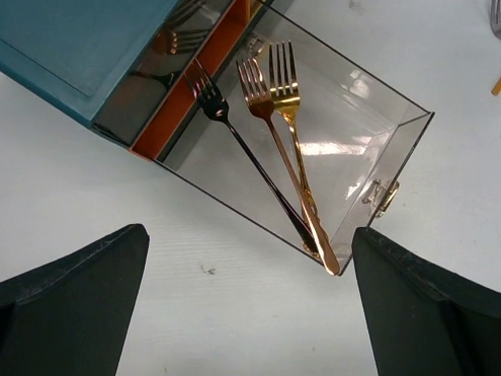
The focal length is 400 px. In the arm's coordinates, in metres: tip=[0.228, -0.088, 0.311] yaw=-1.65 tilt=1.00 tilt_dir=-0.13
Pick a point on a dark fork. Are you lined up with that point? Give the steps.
Dark fork: at (213, 103)
Spot straight below the gripper: (242, 233)
Error right in the picture ≈ -0.030 m
Error up in the picture ≈ 0.122 m
Picture right, in the arm's axes = (cos(yaw), sin(yaw)) = (cos(-1.65), sin(-1.65)) = (-0.079, -0.997)
Picture up, in the arm's axes = (-sin(yaw), cos(yaw)) = (0.997, -0.079)
Move = error right × picture right + error up × picture up = -0.030 × (-0.079, -0.997) + 0.122 × (0.997, -0.079) = (0.124, 0.020) m
Goal = tip + move = (0.228, -0.088) + (0.124, 0.020) = (0.352, -0.068) m
Length of the move = √(0.124² + 0.020²) = 0.126 m
Lined up (within 0.02 m)? 0.126 ≥ 0.02, so no
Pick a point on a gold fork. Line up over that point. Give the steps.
Gold fork: at (258, 96)
Spot straight below the gripper: (242, 233)
Error right in the picture ≈ 0.012 m
Error up in the picture ≈ 0.124 m
Picture right, in the arm's axes = (cos(yaw), sin(yaw)) = (cos(-1.65), sin(-1.65)) = (-0.079, -0.997)
Picture up, in the arm's axes = (-sin(yaw), cos(yaw)) = (0.997, -0.079)
Move = error right × picture right + error up × picture up = 0.012 × (-0.079, -0.997) + 0.124 × (0.997, -0.079) = (0.123, -0.022) m
Goal = tip + move = (0.228, -0.088) + (0.123, -0.022) = (0.351, -0.110) m
Length of the move = √(0.123² + (-0.022)²) = 0.125 m
Already lined up (within 0.02 m)? 0.125 ≥ 0.02, so no
